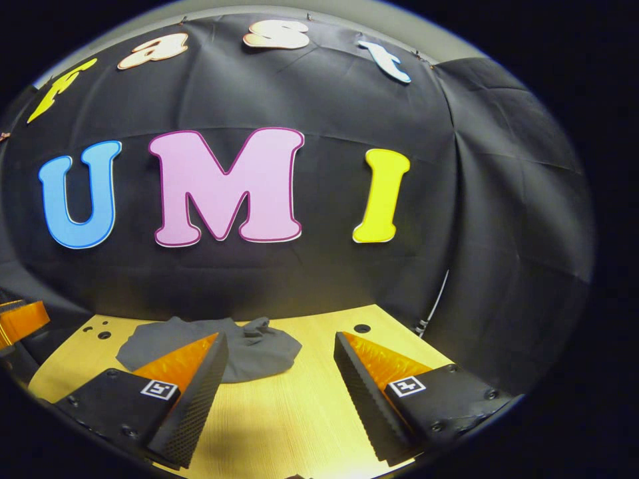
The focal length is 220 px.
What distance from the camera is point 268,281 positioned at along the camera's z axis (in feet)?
1.88

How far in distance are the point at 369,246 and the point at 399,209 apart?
0.531 feet

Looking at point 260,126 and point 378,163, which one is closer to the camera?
point 260,126

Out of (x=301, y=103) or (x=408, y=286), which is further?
(x=408, y=286)

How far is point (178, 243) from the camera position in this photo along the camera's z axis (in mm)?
421

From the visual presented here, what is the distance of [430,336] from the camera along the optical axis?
0.72 metres

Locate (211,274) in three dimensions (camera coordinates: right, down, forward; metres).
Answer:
(-0.280, 0.105, 0.499)

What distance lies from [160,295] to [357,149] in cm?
72.3

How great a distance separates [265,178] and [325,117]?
23.7cm

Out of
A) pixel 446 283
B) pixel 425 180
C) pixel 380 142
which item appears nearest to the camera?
pixel 380 142

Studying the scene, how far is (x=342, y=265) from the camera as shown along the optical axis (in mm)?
637

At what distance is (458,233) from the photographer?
2.245ft

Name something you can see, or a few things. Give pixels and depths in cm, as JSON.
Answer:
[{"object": "garment", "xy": [250, 349], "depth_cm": 47.3}]

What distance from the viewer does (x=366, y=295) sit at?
748mm

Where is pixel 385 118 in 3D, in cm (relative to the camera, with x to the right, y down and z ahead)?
(21.0, -39.4, 50.8)

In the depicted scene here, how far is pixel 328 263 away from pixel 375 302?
32.8 centimetres

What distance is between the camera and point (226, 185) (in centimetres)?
42.2

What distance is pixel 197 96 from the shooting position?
0.32 m
